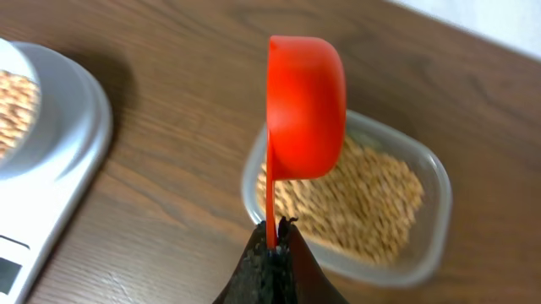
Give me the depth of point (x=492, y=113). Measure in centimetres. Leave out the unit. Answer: 33.1
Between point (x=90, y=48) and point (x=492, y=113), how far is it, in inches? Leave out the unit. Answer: 18.6
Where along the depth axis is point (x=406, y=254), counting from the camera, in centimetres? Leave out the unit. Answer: 22.2
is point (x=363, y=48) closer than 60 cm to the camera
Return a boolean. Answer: True
